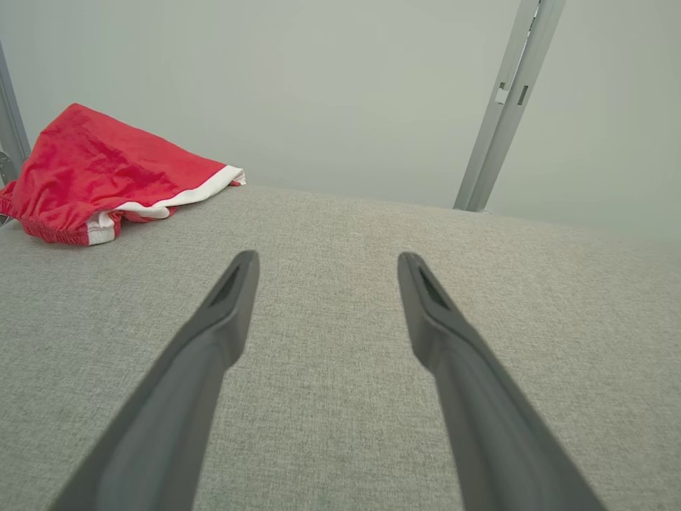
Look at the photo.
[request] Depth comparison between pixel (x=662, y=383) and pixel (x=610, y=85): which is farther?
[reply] pixel (x=610, y=85)
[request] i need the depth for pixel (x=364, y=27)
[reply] approximately 0.592 meters
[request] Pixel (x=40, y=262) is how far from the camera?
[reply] approximately 0.269 meters
